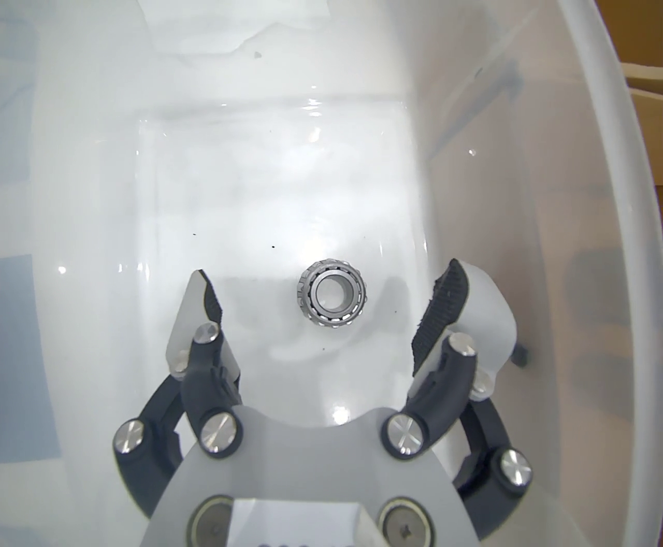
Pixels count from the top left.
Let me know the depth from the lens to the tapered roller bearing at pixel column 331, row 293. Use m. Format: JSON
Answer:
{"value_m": 0.138}
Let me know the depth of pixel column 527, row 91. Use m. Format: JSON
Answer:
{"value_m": 0.080}
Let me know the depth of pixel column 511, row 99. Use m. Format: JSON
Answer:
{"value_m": 0.086}
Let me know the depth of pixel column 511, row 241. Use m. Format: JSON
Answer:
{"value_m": 0.096}
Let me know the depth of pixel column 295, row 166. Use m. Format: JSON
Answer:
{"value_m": 0.148}
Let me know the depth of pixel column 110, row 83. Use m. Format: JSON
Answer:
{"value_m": 0.119}
